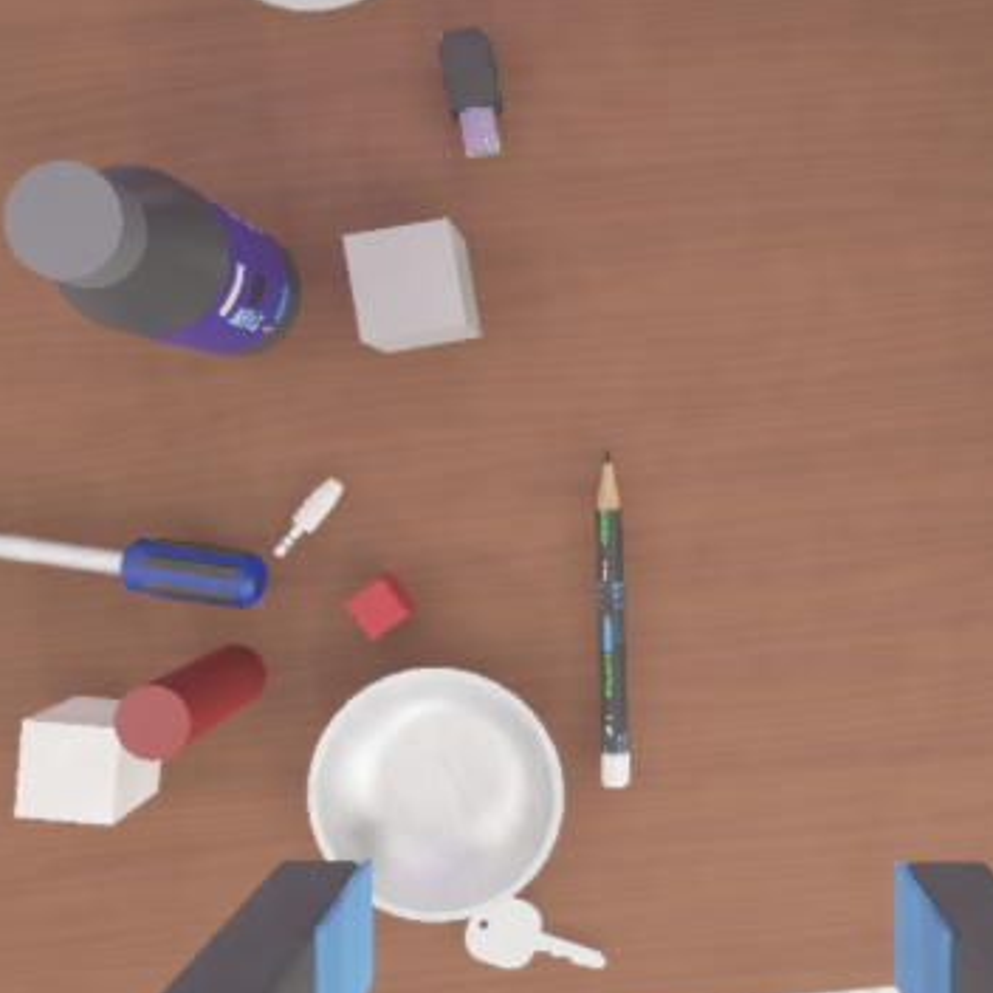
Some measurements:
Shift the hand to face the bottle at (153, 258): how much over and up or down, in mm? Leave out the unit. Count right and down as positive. -130, -129
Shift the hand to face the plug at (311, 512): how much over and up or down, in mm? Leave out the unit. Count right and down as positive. -115, -57
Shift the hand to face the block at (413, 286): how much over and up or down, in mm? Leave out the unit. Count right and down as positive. -72, -133
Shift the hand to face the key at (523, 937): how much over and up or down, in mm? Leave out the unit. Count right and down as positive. -40, +100
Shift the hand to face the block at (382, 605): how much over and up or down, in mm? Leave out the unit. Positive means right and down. -88, -24
